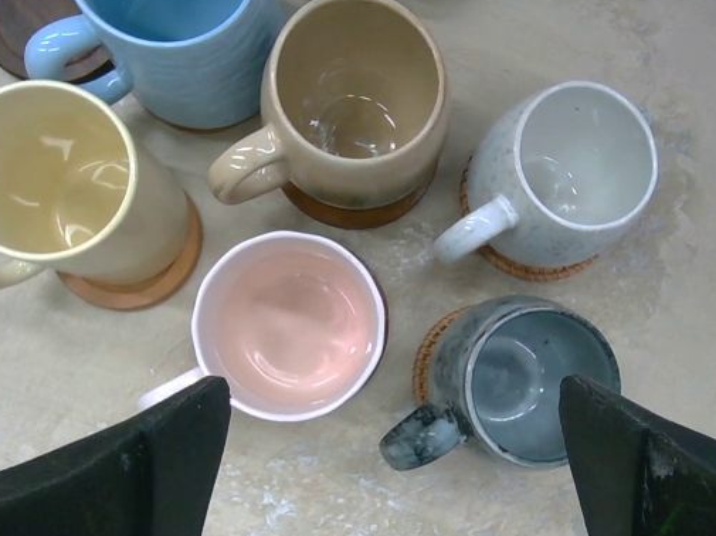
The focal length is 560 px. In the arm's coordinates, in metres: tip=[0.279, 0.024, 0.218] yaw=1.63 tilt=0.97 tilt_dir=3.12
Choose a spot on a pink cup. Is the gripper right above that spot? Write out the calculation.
Pink cup: at (289, 312)
Spot straight below the gripper: (370, 377)
Gap right in the picture: about -0.045 m
Gap up in the picture: about 0.038 m
Picture right, in the arm's axes = (cos(yaw), sin(yaw)) = (cos(1.63), sin(1.63)) = (-0.059, 0.998)
Picture up, in the arm's axes = (-sin(yaw), cos(yaw)) = (-0.998, -0.059)
Move = gap right * picture right + gap up * picture up = -0.045 * (-0.059, 0.998) + 0.038 * (-0.998, -0.059) = (-0.035, -0.047) m
Target = tip + move = (0.279, 0.024) + (-0.035, -0.047) = (0.244, -0.023) m
Length of the move = sqrt((-0.035)^2 + (-0.047)^2) = 0.059 m
Lined up (within 0.02 m)? 0.059 >= 0.02, so no
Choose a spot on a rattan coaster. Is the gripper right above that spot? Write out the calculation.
Rattan coaster: at (138, 297)
Spot straight below the gripper: (370, 377)
Gap right in the picture: about -0.136 m
Gap up in the picture: about 0.048 m
Picture right, in the arm's axes = (cos(yaw), sin(yaw)) = (cos(1.63), sin(1.63)) = (-0.059, 0.998)
Picture up, in the arm's axes = (-sin(yaw), cos(yaw)) = (-0.998, -0.059)
Move = gap right * picture right + gap up * picture up = -0.136 * (-0.059, 0.998) + 0.048 * (-0.998, -0.059) = (-0.040, -0.139) m
Target = tip + move = (0.279, 0.024) + (-0.040, -0.139) = (0.239, -0.115) m
Length of the move = sqrt((-0.040)^2 + (-0.139)^2) = 0.145 m
Lined up (within 0.02 m)? 0.145 >= 0.02, so no
